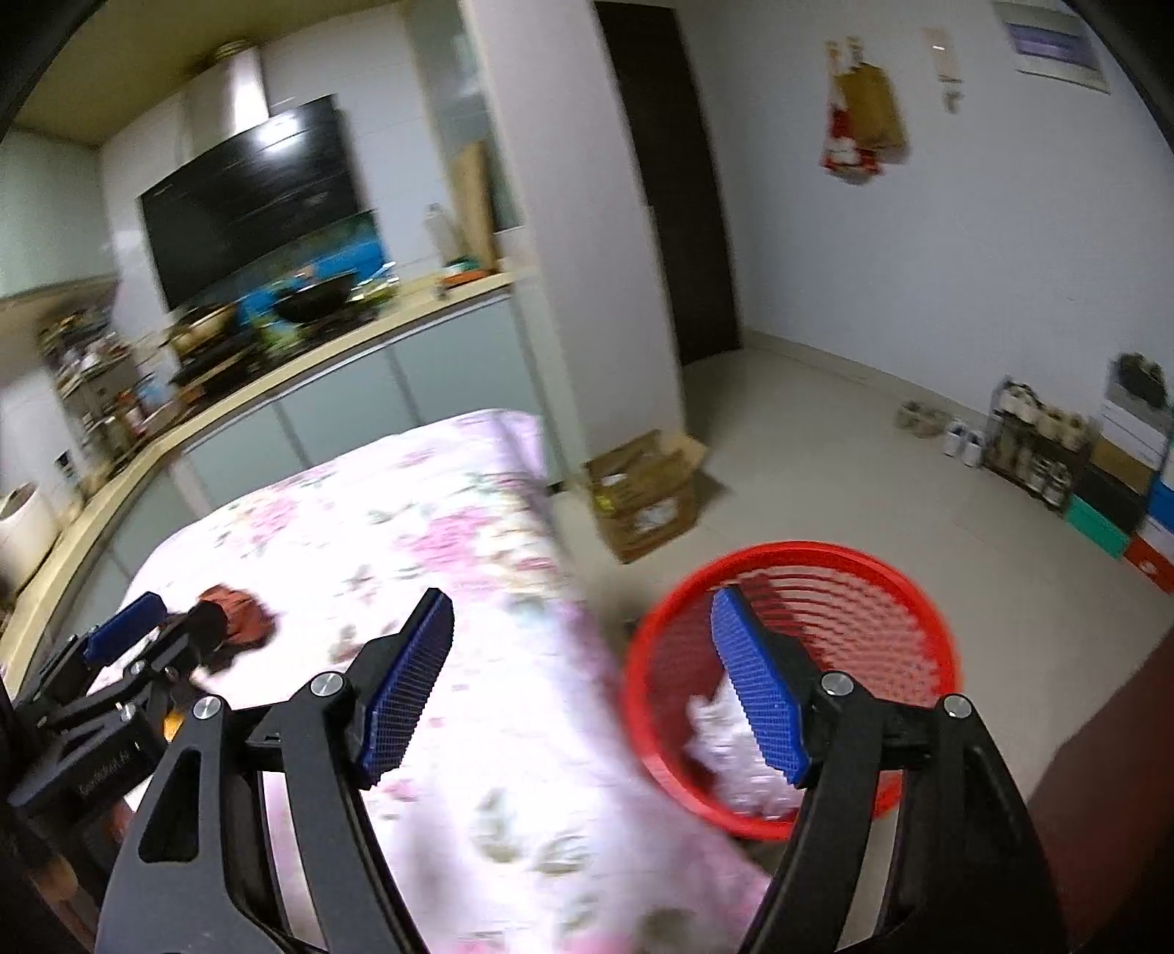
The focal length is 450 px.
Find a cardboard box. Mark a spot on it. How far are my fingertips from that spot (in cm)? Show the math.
Where the fingertips would meet: pixel (587, 606), depth ≈ 12.9 cm
Cardboard box: pixel (642, 488), depth ≈ 115.6 cm
Ahead = object depth − fingertip depth = 115.6 − 12.9 = 102.7 cm
Right of the fingertips ≈ 14.9 cm
Down from the fingertips ≈ -2.0 cm
Total distance = √(ahead² + right² + down²) = √(102.7² + 14.9² + (-2.0)²) = 103.8 cm
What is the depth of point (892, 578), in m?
0.247
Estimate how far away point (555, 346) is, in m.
1.099
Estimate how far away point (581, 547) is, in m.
1.343
